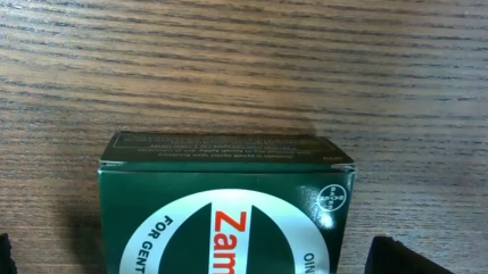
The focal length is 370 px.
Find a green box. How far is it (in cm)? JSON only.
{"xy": [225, 204], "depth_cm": 9.0}
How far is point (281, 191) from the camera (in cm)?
9.0
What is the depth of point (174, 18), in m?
0.10
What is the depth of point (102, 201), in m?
0.09
